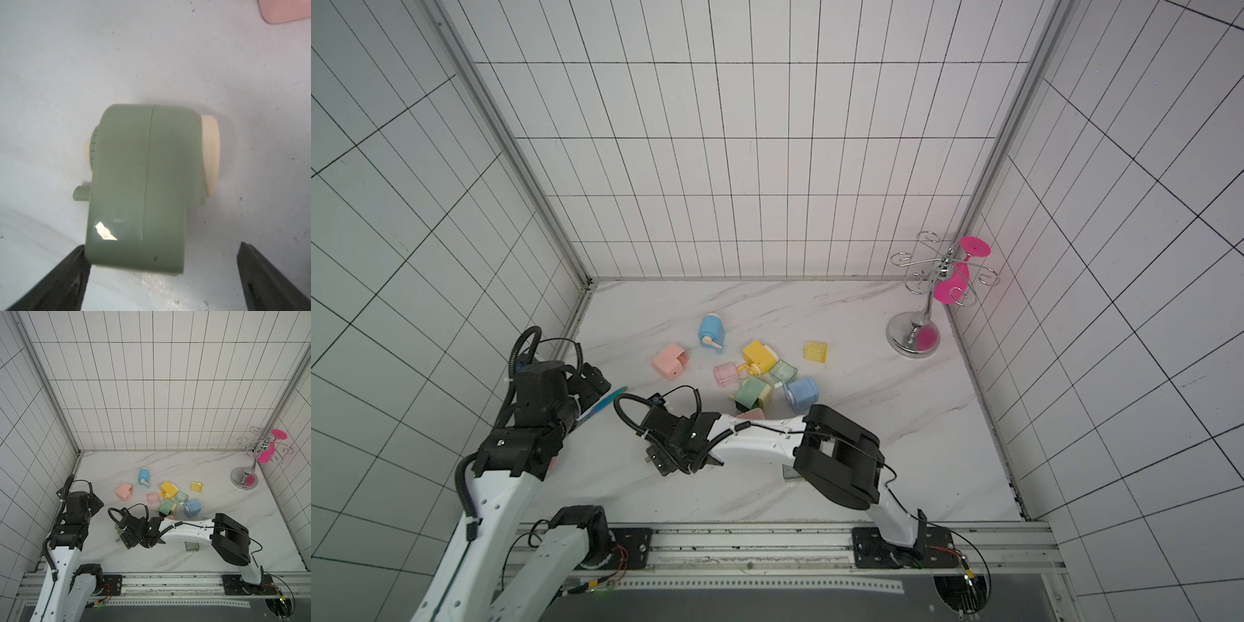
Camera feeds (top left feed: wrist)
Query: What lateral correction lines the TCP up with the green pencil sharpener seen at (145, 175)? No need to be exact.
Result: 1 centimetre to the left
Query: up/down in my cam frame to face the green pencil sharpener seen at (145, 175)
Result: Up
